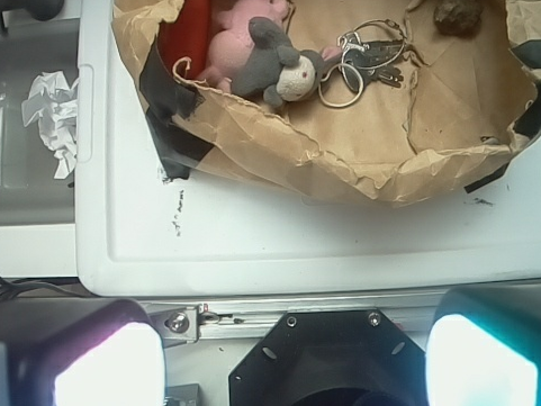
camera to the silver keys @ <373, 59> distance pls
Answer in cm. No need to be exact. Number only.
28
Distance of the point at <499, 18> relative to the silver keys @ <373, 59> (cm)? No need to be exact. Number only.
10
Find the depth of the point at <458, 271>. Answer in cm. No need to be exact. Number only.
28
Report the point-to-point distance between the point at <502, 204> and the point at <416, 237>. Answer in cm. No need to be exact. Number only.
7
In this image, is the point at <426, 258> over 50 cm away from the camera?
No
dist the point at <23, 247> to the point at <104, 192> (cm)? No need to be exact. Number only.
9
